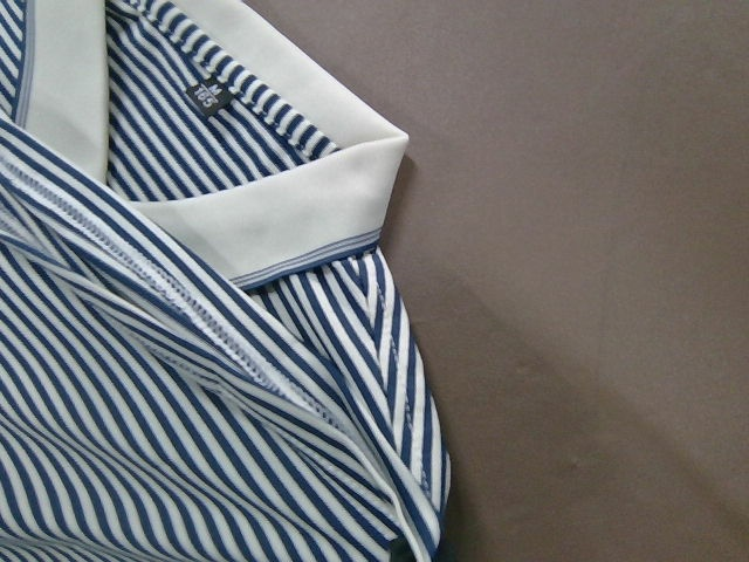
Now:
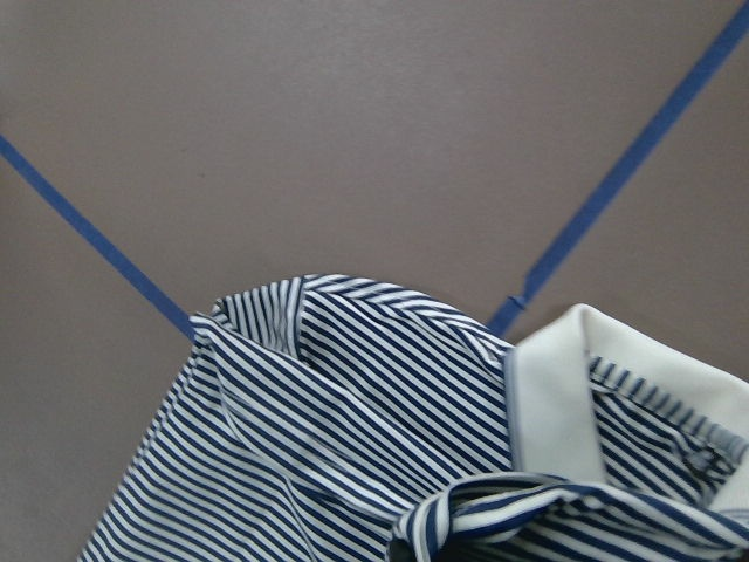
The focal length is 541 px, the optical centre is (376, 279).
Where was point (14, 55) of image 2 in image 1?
out of view
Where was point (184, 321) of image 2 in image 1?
out of view
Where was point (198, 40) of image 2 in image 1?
out of view
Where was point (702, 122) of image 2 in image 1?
out of view
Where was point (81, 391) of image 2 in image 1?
out of view
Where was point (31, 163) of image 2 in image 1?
out of view
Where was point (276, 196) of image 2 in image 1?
out of view
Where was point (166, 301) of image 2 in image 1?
out of view
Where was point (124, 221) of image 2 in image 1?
out of view
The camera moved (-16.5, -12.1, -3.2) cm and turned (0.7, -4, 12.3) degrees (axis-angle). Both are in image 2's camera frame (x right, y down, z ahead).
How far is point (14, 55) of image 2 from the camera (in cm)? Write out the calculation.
In image 1: out of view, so can't triangulate
Depth ≈ 36.6 cm
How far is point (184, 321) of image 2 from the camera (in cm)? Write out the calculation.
In image 1: out of view, so can't triangulate
Depth ≈ 31.4 cm
